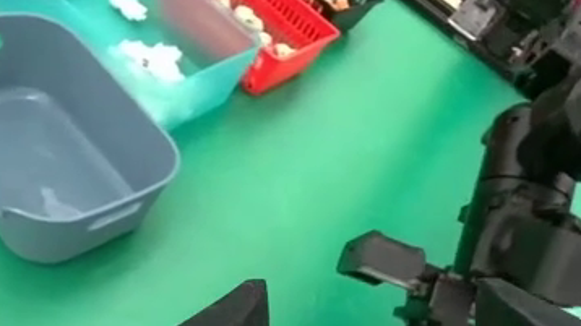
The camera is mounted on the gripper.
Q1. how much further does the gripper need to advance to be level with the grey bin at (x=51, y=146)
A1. 24.9 centimeters

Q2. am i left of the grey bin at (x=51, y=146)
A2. no

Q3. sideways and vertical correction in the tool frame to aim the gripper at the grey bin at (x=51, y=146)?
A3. 19.5 centimeters to the left; 2.2 centimeters down

